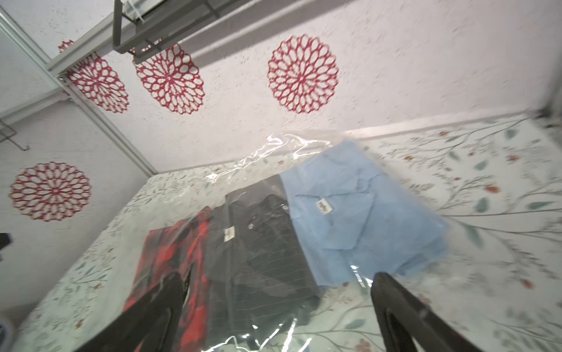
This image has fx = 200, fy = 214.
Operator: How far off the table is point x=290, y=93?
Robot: About 5.4 inches
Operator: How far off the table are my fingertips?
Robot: About 8.9 inches
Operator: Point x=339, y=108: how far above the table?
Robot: About 2.7 inches
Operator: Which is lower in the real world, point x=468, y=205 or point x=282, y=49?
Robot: Point x=468, y=205
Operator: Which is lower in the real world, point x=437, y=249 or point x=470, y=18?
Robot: Point x=437, y=249
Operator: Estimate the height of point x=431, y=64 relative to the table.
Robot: About 4.5 inches
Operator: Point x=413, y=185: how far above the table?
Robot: About 0.0 inches
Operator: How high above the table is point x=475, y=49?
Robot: About 4.8 inches
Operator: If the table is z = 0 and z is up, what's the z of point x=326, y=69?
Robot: About 6.5 inches
